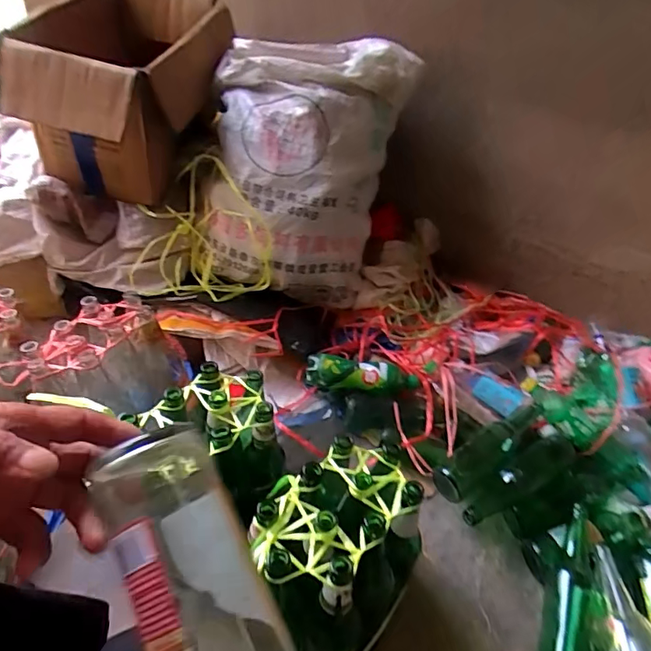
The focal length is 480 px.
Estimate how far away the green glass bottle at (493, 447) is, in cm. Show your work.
Edge pixels: (440, 494), (536, 405)
Physical span ≈ 23.5 cm
Apparent span = √((536 − 440)² + (494 − 405)²) = 131 px
Distance from the camera = focal length × physical span / apparent span = 480 × 23.5 / 131 = 86.1 cm
